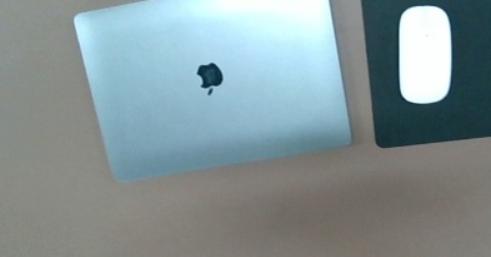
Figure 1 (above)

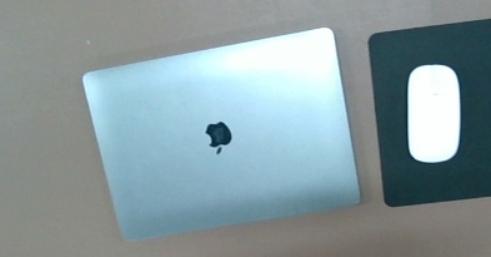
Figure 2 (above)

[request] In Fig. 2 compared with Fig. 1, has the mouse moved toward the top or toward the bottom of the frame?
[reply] toward the bottom
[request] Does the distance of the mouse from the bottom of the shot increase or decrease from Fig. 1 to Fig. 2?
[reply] decrease
